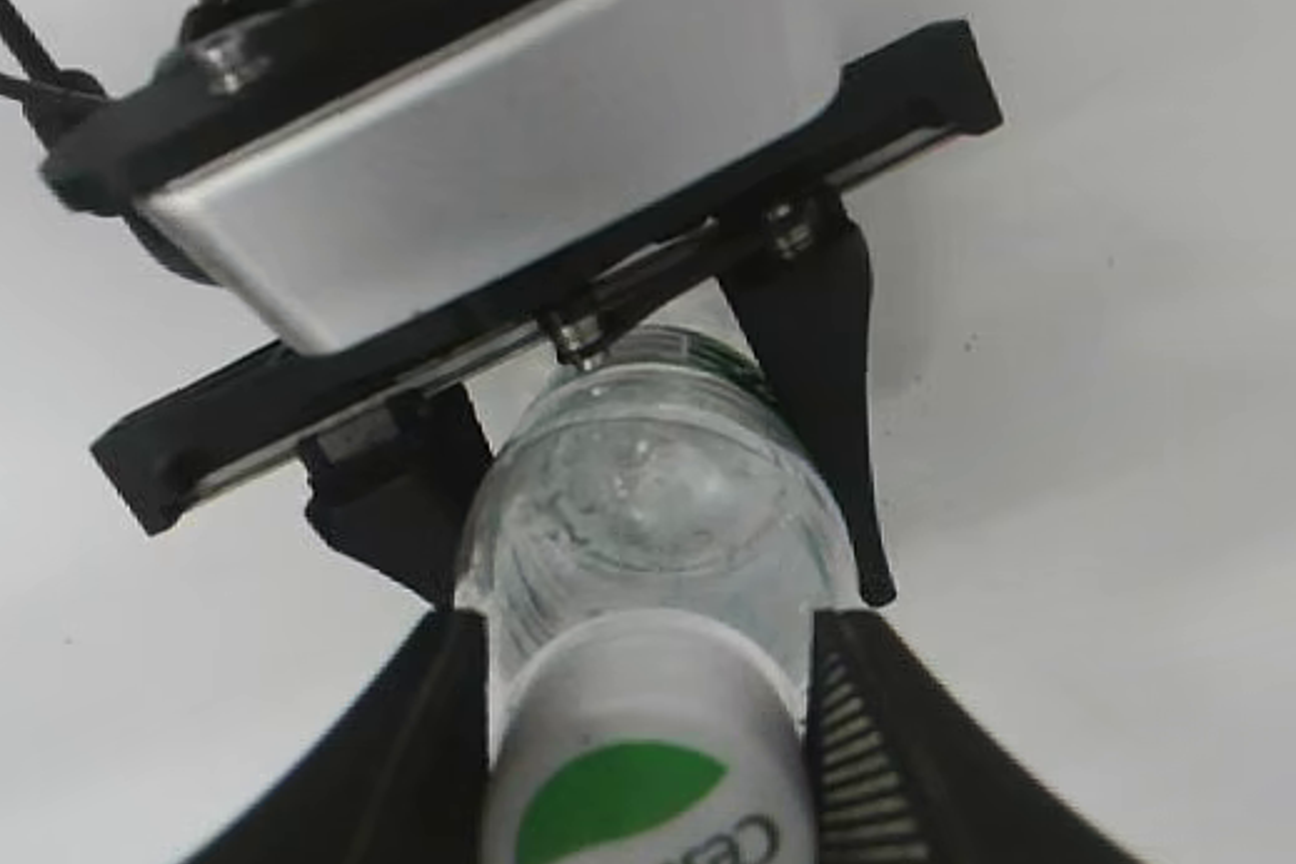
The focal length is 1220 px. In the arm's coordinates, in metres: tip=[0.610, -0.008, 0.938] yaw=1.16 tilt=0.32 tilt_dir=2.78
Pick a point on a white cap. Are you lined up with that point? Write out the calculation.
White cap: pixel (640, 852)
Spot straight below the gripper: (654, 705)
Error right in the image: about -0.001 m
Error up in the image: about -0.004 m
Image right, in the arm's axes = (cos(yaw), sin(yaw)) = (cos(1.16), sin(1.16)) = (0.399, 0.917)
Image up, in the arm's axes = (-sin(yaw), cos(yaw)) = (-0.917, 0.399)
Move = error right * image right + error up * image up = -0.001 * (0.399, 0.917) + (-0.004) * (-0.917, 0.399) = (0.003, -0.003) m
Goal = tip + move = (0.610, -0.008) + (0.003, -0.003) = (0.613, -0.011) m
Distance to move = sqrt(0.003^2 + (-0.003)^2) = 0.004 m
Lined up (within 0.02 m)? 0.004 < 0.02, so yes
